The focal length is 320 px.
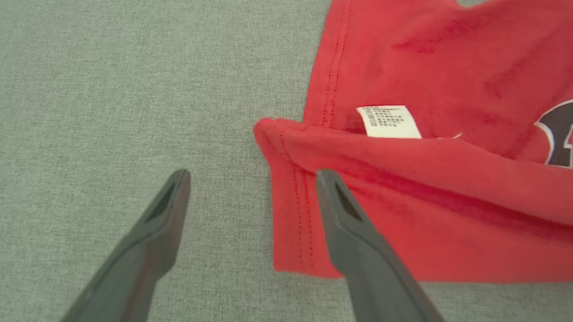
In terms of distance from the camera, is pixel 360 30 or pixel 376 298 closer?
pixel 376 298

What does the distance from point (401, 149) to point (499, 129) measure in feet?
0.277

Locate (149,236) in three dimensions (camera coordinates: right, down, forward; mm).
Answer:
(-34, 19, 75)

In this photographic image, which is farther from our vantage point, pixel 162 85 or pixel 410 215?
pixel 162 85

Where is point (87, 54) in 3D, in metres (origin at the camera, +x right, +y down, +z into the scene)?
(-0.143, -0.077, 0.208)

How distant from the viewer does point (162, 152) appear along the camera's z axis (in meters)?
0.178

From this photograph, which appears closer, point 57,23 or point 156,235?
point 156,235

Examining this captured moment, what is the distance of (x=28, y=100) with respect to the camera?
192 millimetres

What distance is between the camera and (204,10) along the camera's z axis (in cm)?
22.8

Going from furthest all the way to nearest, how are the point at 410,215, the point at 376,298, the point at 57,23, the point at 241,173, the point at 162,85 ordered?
the point at 57,23
the point at 162,85
the point at 241,173
the point at 410,215
the point at 376,298

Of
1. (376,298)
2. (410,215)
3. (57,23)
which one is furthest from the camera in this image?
(57,23)

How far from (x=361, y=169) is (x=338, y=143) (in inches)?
0.67

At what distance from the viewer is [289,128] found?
6.31 inches

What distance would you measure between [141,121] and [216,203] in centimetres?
7.2

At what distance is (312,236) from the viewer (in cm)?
15.8

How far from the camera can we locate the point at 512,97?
0.193 meters

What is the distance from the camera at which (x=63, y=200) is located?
0.545 feet

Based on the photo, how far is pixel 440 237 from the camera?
152mm

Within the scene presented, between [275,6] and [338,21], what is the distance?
52mm

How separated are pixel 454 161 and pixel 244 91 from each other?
4.73 inches

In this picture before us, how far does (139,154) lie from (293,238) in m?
0.101

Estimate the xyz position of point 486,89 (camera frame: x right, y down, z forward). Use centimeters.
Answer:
(11.6, -4.2, 19.2)

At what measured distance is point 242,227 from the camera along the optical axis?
0.539 ft
